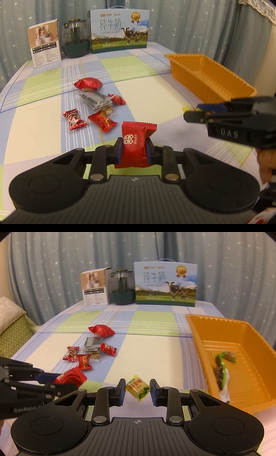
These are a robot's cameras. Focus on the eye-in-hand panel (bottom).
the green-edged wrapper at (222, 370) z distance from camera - 191 mm
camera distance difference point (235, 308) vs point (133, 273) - 118 mm
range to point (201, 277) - 596 mm
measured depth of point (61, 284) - 760 mm
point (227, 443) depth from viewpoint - 33 mm
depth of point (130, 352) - 301 mm
